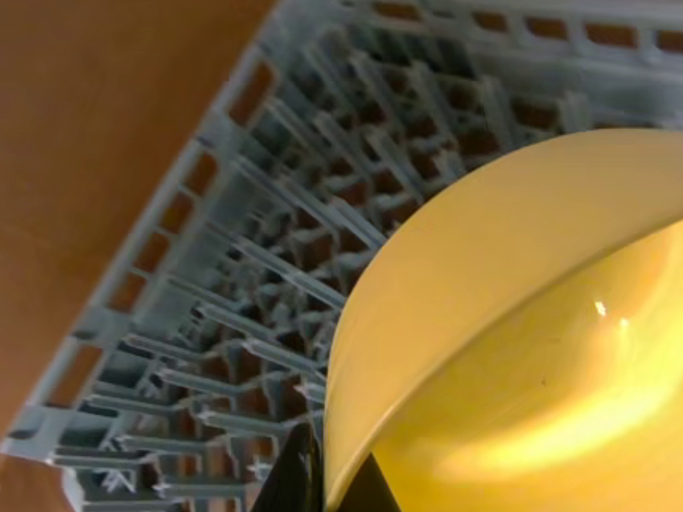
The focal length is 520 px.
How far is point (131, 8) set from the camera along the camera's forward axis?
18.18 inches

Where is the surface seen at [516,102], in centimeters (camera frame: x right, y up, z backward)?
(12.8, 11.2, -38.1)

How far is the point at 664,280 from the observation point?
0.410 feet

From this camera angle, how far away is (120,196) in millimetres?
521

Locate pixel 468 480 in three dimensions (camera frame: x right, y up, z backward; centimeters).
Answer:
(3.4, -6.0, -13.6)

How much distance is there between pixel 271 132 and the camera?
1.494ft

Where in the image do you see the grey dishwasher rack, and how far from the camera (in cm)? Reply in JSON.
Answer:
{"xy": [238, 252], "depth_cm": 46.0}

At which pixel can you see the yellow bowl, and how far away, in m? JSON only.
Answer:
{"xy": [586, 345], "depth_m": 0.134}

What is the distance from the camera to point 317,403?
1.241ft

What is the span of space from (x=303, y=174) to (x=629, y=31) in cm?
25.8

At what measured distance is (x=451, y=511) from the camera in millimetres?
131

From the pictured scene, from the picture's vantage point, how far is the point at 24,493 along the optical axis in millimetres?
523

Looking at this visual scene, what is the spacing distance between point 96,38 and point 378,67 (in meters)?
0.248

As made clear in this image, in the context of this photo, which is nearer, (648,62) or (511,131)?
(648,62)

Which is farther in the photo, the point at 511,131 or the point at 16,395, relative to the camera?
the point at 16,395

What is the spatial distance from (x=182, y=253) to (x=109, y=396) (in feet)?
0.474

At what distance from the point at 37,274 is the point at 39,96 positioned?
0.169 metres

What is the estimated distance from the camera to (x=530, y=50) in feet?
1.116

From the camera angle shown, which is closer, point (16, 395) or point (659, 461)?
point (659, 461)
